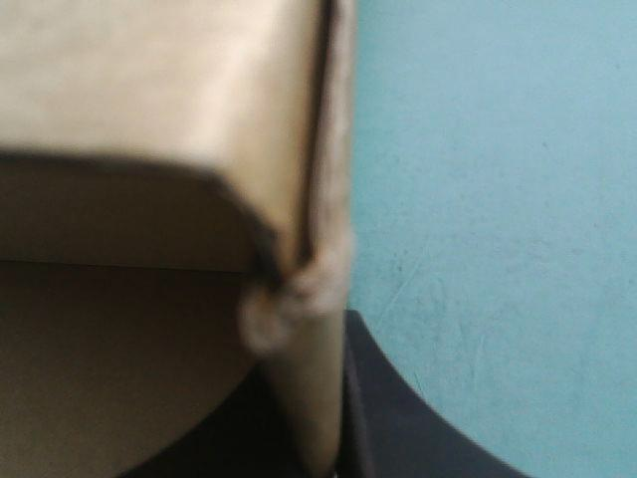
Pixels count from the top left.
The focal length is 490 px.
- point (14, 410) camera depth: 21.2 centimeters.
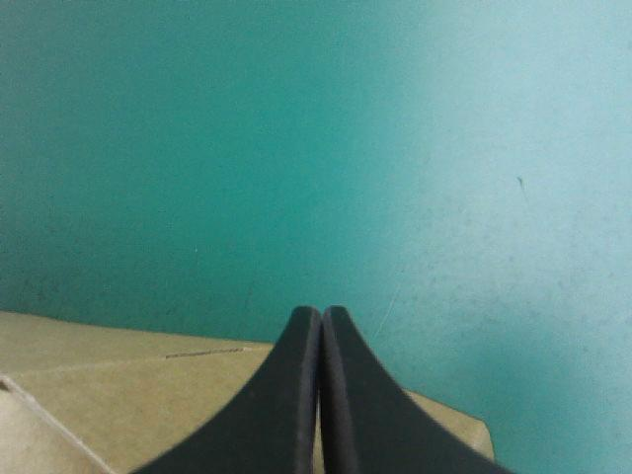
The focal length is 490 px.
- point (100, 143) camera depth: 37.7 centimeters.
